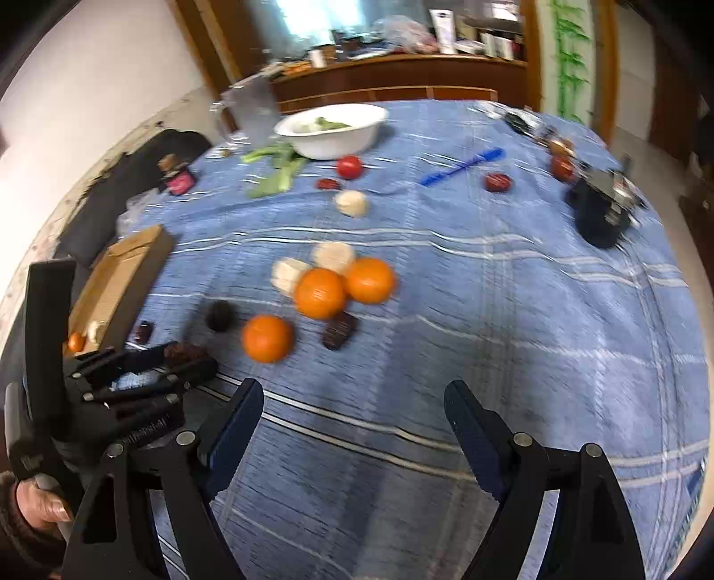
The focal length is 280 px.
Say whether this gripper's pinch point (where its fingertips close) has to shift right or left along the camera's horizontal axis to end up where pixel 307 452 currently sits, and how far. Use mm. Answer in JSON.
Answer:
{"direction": "left", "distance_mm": 28}

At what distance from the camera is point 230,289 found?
23.9 cm

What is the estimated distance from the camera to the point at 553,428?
11.5 cm

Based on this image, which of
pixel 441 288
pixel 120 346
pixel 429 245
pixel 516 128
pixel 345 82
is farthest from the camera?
pixel 345 82

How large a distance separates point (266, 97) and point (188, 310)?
0.371m

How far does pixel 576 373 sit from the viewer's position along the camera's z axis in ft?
0.414

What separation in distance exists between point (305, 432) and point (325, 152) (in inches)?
12.60

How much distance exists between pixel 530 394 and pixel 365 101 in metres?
0.976

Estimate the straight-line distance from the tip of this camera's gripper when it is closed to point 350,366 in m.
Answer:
0.043

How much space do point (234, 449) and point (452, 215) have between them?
0.233 metres

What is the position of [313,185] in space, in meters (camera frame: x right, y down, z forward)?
(-0.047, -0.147, 0.304)

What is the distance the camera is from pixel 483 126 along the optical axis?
0.317 m

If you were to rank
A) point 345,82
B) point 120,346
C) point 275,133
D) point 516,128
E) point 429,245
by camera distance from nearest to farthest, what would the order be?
point 429,245 < point 120,346 < point 516,128 < point 275,133 < point 345,82

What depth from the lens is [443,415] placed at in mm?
141

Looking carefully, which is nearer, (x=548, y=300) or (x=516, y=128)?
(x=548, y=300)

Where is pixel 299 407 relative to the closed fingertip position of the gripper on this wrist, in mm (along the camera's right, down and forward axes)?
(-35, 27, 35)

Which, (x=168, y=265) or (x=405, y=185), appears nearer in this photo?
(x=405, y=185)

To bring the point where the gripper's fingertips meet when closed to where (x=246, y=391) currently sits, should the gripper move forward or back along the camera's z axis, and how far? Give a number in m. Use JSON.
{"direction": "back", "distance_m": 0.036}

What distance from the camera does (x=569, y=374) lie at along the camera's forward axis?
128 mm

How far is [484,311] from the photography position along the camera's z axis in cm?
17.0

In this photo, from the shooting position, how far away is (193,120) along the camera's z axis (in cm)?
113.9

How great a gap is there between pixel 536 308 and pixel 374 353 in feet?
0.384

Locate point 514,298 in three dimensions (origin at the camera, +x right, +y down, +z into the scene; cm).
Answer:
(11.3, -0.6, 16.8)

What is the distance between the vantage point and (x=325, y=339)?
0.175 metres

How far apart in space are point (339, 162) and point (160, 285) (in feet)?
0.875

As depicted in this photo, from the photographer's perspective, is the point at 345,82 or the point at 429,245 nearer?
the point at 429,245

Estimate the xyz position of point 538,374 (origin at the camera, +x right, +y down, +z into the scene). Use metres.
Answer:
(0.113, 0.040, 0.136)
